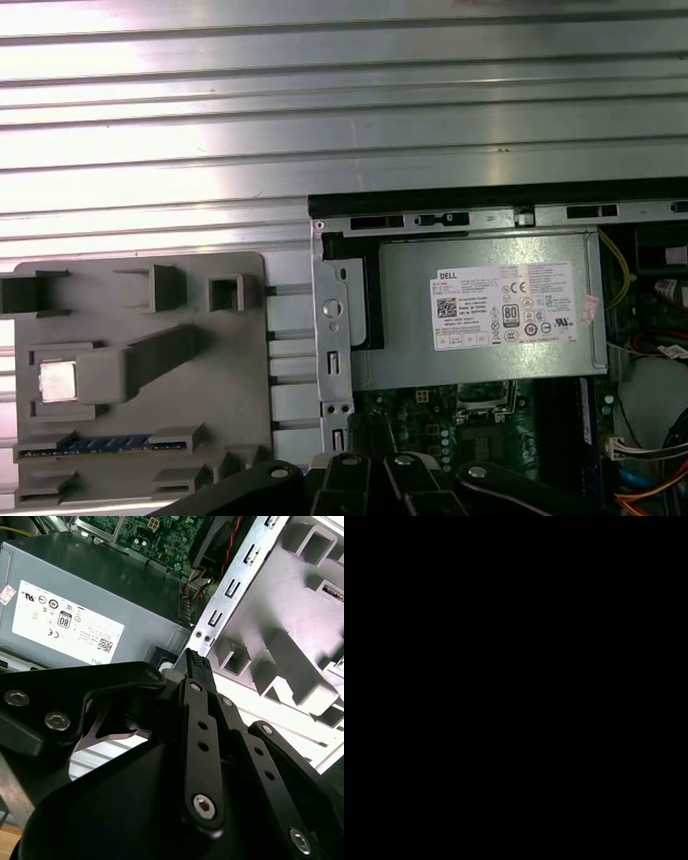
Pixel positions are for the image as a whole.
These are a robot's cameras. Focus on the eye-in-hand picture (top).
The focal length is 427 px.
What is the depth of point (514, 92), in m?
0.393
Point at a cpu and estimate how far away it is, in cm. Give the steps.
Location: (57, 382)
Edge pixels: (57, 361), (58, 401)
Apparent size = √((58 - 57)² + (401 - 361)²) = 40 px
Real size ≈ 3.3 cm
Depth = focal length × real size / apparent size = 427 × 3.3 / 40 = 35.2 cm
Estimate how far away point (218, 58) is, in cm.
38.8
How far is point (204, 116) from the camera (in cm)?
38.6
